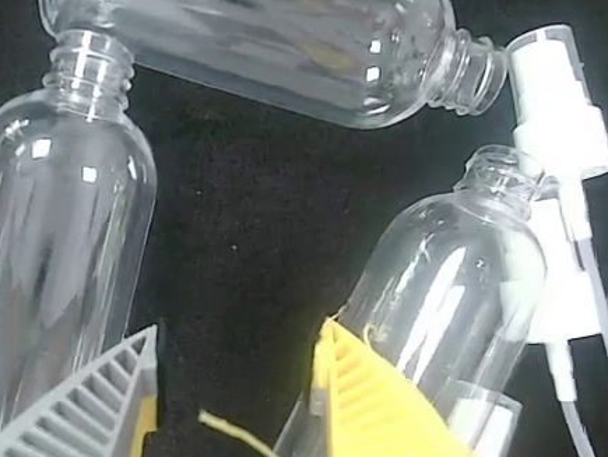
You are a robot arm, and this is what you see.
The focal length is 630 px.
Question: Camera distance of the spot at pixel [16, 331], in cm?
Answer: It's 12.6 cm away.

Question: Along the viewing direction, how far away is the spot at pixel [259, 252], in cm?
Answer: The spot at pixel [259, 252] sits about 17.4 cm away.

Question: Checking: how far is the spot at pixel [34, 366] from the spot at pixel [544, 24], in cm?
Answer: The distance is about 17.2 cm.

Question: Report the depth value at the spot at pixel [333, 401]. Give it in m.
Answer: The spot at pixel [333, 401] sits about 0.112 m away.

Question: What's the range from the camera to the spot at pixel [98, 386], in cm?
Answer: Maybe 10.8 cm.

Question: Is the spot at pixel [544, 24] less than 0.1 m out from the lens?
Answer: No.

